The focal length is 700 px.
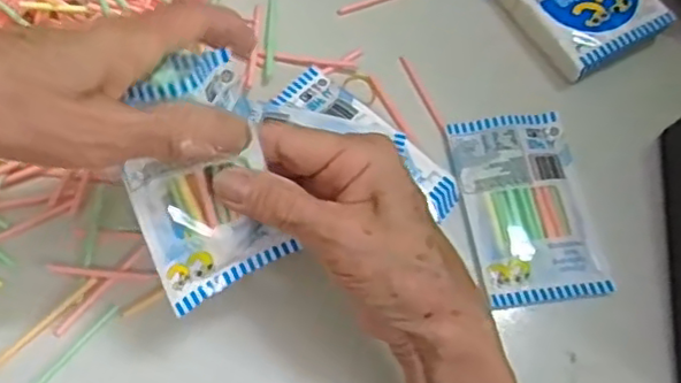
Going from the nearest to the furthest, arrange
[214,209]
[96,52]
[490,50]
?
[96,52], [214,209], [490,50]

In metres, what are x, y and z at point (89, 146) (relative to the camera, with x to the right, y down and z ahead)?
(-0.085, -0.015, 0.229)

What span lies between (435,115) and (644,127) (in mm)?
120

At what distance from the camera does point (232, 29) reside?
0.968 feet

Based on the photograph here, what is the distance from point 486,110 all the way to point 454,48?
1.80 inches

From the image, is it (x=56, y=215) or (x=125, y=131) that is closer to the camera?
(x=125, y=131)

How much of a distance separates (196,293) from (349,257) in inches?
2.95

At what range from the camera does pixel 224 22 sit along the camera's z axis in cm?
29.0

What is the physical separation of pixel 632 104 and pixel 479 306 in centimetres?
20.3

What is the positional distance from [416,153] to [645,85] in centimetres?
15.0

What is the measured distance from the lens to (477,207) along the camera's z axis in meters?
0.396

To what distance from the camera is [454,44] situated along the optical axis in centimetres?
43.9

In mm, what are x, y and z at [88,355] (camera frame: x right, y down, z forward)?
(-128, 84, 345)

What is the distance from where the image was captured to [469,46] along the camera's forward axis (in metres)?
0.441

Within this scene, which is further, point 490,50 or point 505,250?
point 490,50

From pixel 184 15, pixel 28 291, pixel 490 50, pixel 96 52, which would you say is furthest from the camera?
pixel 490 50

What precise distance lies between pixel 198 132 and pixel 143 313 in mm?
144

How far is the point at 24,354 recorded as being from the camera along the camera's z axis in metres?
0.343

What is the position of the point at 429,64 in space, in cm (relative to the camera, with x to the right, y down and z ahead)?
(5.3, -7.7, 43.0)

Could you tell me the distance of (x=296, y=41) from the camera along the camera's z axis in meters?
0.422

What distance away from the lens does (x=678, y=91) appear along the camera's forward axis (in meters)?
0.440

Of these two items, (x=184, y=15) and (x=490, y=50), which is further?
(x=490, y=50)

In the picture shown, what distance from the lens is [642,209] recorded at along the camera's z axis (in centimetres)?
40.2
